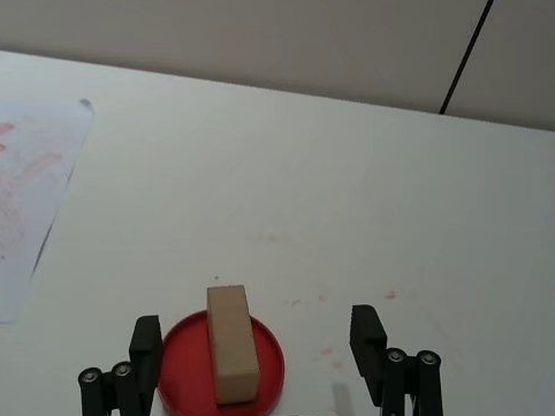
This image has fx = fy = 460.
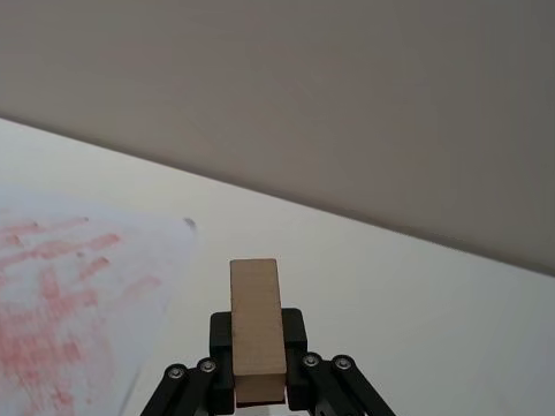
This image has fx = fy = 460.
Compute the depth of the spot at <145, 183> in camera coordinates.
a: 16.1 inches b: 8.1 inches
a
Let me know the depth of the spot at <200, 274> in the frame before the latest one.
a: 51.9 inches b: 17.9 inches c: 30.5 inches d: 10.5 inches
d
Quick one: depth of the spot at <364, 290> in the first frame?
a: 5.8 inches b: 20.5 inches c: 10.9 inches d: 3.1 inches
c
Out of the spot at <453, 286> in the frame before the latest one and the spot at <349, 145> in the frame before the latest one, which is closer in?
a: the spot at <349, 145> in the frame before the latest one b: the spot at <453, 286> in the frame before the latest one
b
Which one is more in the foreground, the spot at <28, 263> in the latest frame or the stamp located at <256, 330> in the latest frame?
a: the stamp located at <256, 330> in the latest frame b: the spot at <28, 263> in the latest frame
a
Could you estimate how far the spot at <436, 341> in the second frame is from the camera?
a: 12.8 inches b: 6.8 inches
a
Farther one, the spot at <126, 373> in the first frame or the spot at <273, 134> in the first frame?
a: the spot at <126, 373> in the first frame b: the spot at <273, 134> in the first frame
b
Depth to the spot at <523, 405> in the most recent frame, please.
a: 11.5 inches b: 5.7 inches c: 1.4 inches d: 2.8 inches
a
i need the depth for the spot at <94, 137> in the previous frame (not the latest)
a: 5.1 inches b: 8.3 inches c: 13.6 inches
c
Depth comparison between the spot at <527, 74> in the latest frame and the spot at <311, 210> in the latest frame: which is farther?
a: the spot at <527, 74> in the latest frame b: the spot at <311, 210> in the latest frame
b
